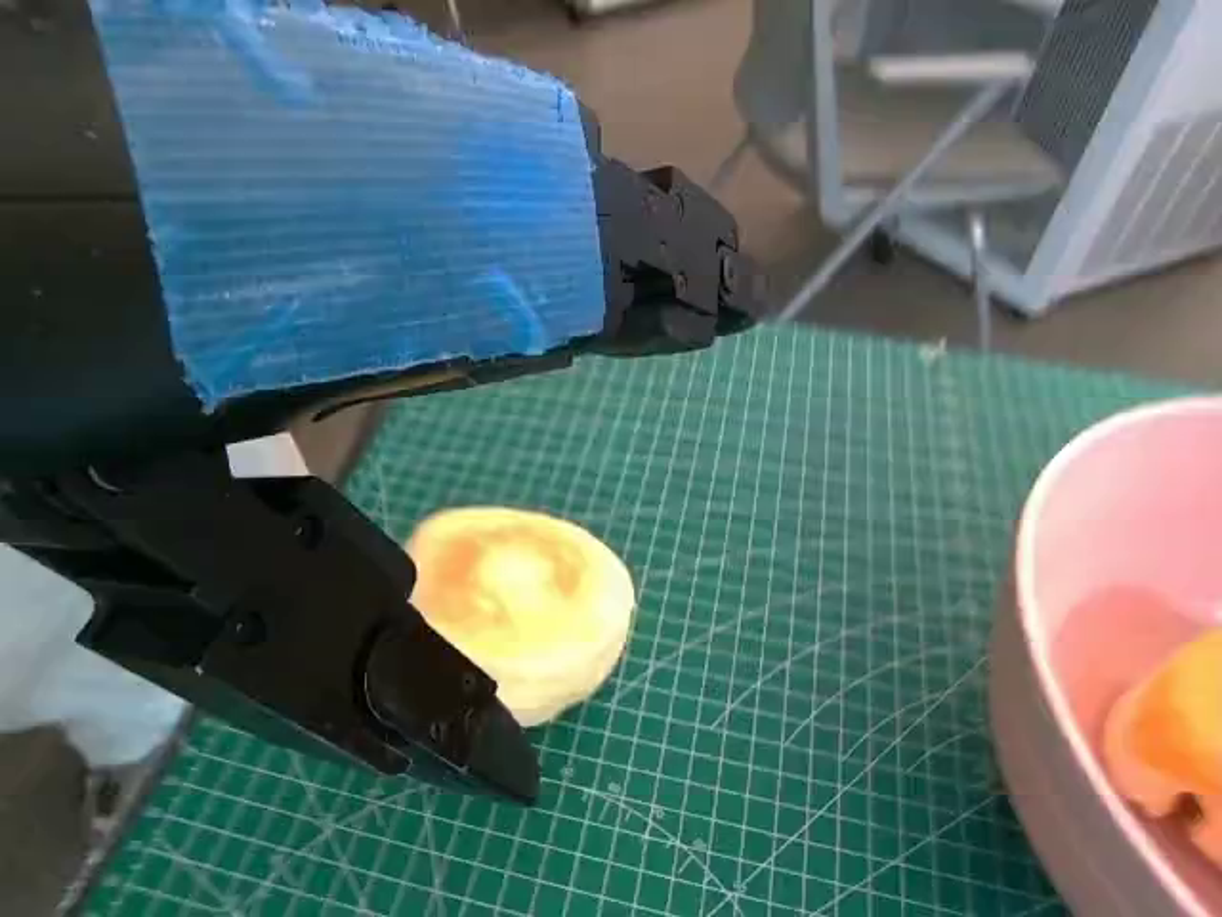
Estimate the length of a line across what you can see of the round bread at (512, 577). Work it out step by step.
Actual size ~ 7.4 cm
Edges: (449, 509), (605, 679)
Size in the image = sqrt((605 - 449)**2 + (679 - 509)**2) = 231 px
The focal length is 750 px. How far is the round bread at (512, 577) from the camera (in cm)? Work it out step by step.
Depth = focal length * actual size / size in the image = 750 * 7.4 / 231 = 24.0 cm
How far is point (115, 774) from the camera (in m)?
0.235
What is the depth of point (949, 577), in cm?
28.9
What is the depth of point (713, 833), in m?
0.227
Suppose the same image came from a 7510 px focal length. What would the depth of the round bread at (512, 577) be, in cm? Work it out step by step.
Depth = focal length * actual size / size in the image = 7510 * 7.4 / 231 = 240.6 cm
